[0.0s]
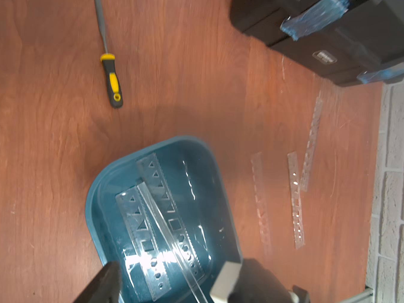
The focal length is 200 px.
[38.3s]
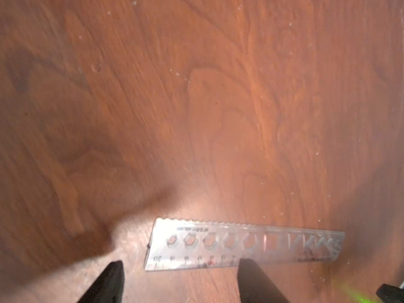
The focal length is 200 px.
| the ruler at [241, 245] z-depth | 152 millimeters. |
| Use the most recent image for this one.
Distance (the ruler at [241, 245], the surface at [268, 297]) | 83 millimeters. |
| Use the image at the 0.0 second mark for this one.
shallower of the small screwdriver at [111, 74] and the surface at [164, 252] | The small screwdriver at [111, 74]. |
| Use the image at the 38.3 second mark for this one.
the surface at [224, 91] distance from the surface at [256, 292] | 95 millimeters. |
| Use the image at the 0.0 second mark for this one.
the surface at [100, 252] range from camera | 192 millimeters. |
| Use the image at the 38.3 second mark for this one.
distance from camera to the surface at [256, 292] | 78 millimeters. |
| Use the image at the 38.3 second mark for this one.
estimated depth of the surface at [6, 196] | 76 millimeters. |
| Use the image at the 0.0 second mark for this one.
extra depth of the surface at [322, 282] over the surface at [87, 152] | 306 millimeters. |
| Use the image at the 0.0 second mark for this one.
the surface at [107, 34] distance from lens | 250 millimeters. |
